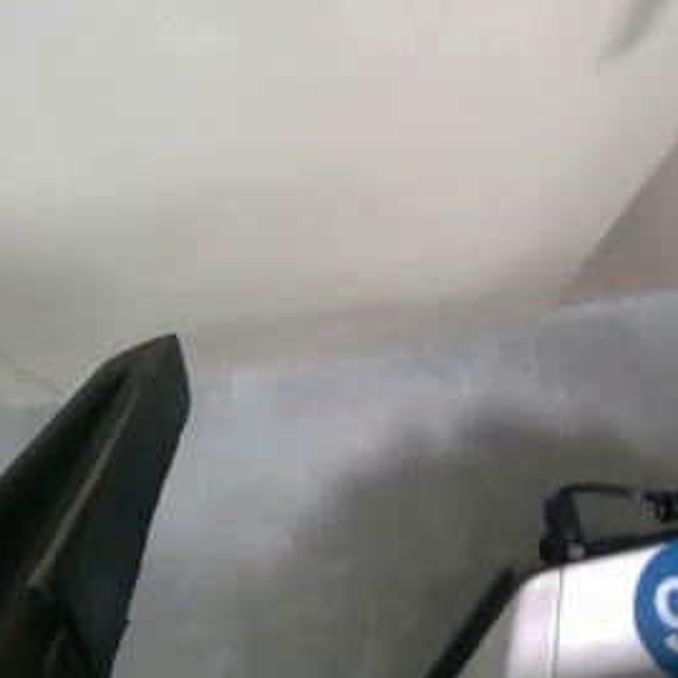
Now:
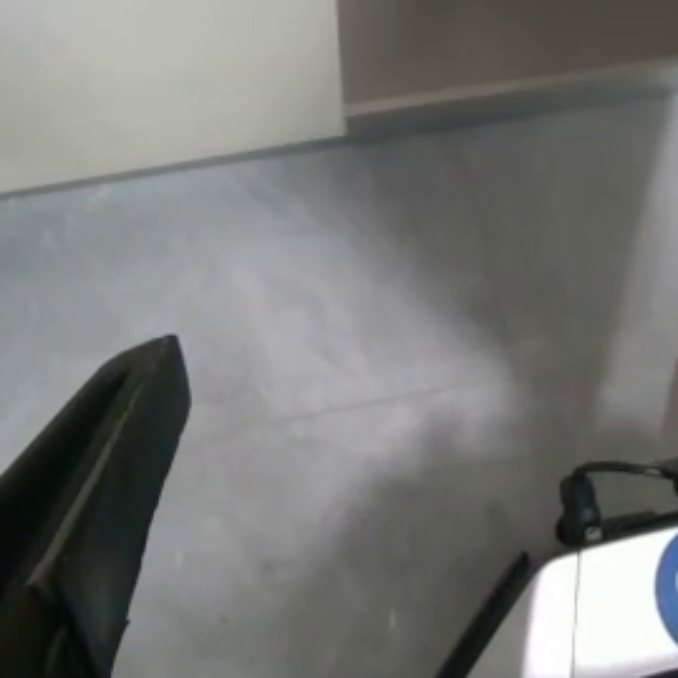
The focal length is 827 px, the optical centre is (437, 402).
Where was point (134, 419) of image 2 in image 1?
on the gripper
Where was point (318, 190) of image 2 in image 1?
[486, 360]
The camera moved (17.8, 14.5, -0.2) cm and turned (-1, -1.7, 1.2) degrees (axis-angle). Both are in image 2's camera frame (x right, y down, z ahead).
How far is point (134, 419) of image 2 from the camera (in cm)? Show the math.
Match in image 1: it moves with the camera, so can't triangulate
Depth ≈ 12.1 cm
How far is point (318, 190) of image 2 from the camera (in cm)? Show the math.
Match in image 1: (486, 360)
Lens distortion: small
Without the rotation = (486, 360) rotated by (1, 1.7, -1.2) degrees = (510, 344)
Shift in x = 510 - 318 = 192 px
Pixels from centre = 510 - 437 = 73 px
Depth = (focal length * move right - pixels from centre * move ahead) / shift = (827 * 17.8 - 73 * (-0.2)) / 192 = (14720.6 - (-14.6)) / 192 = 14735.2 / 192 = 76.7 cm
